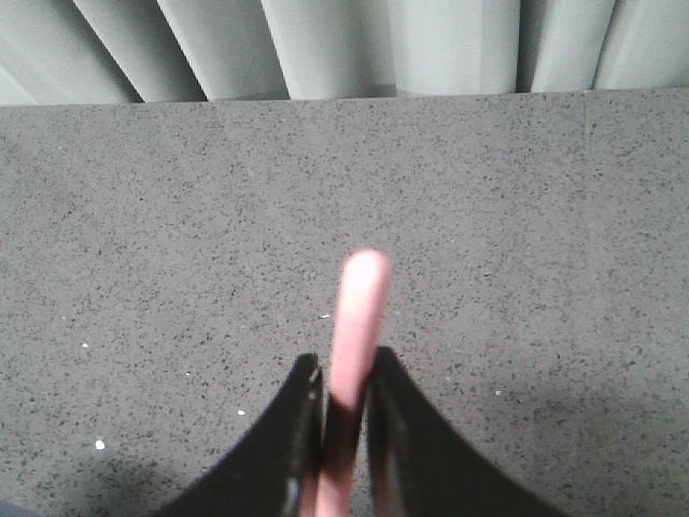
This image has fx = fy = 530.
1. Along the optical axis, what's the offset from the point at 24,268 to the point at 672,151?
-2.3 in
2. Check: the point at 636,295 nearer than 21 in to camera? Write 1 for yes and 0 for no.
1
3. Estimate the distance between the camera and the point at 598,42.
14.4 in
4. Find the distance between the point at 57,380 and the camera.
13.5 in
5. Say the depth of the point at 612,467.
9.9 in
